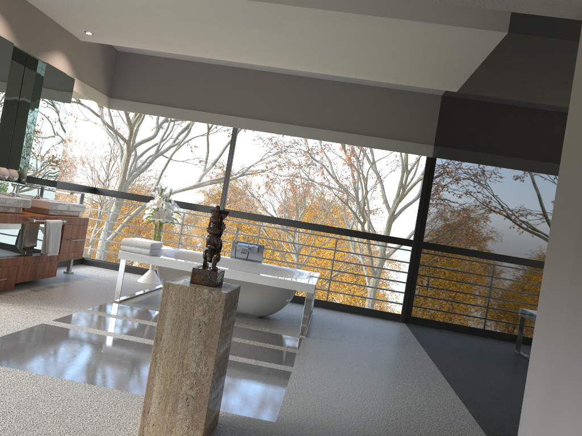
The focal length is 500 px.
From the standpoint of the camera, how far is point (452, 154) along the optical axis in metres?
5.26

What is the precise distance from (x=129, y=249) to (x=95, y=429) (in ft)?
9.25

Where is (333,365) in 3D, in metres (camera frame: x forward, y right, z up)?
(3.94, 0.33, -1.19)

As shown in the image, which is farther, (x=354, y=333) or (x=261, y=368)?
(x=354, y=333)

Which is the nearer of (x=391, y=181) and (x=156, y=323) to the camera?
(x=156, y=323)

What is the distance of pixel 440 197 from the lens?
5517mm

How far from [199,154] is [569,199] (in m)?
7.18

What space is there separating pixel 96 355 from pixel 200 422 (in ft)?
4.39

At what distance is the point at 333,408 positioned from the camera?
3.00 metres

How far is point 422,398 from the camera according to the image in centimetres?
348

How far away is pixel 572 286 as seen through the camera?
222 cm

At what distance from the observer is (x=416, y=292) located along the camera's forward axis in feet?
19.8

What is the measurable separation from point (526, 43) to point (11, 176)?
4.92 metres

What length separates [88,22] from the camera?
5319mm

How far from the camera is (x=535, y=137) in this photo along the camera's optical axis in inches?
117

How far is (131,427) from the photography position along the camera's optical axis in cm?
231

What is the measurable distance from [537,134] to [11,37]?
4706 millimetres

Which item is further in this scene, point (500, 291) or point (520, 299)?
point (500, 291)

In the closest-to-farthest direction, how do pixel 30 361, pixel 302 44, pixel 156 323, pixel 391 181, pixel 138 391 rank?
pixel 138 391, pixel 30 361, pixel 156 323, pixel 302 44, pixel 391 181

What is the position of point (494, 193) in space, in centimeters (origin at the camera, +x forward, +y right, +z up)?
(359, 145, 14)

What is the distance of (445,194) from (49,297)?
4024mm

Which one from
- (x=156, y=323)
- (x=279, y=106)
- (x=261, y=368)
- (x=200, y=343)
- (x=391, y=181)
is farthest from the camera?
(x=391, y=181)

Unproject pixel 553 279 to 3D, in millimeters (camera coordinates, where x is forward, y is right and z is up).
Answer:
(2417, 1260, -317)
